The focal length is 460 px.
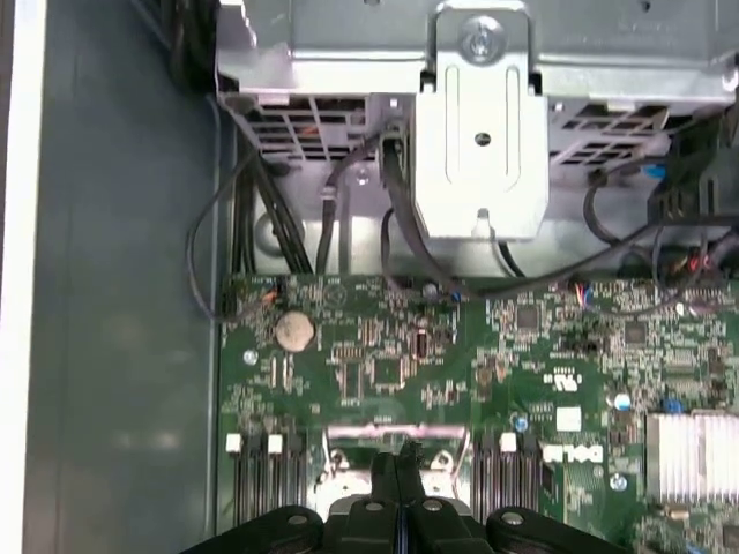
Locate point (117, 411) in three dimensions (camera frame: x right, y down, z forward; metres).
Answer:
(-0.083, 0.042, 0.149)

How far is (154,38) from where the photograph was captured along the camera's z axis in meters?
0.169

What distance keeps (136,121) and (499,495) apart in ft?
0.780

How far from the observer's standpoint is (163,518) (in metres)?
0.184

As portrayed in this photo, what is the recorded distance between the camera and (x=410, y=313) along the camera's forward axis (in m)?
0.244

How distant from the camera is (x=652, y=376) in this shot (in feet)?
0.796

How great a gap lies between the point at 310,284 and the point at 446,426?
0.343 ft

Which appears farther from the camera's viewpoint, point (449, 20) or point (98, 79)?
point (449, 20)

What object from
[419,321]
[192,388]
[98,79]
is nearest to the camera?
[98,79]

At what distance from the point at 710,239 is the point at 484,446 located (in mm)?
163

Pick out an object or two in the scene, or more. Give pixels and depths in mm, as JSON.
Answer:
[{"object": "green motherboard", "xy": [380, 347], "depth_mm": 244}]

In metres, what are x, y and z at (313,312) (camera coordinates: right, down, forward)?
(-0.029, 0.015, 0.244)

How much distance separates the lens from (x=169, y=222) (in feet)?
0.612

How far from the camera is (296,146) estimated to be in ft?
0.755

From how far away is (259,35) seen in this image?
163 mm

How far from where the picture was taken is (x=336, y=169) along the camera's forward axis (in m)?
0.251

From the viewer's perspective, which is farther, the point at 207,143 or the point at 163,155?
the point at 207,143

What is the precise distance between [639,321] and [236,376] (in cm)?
21.8
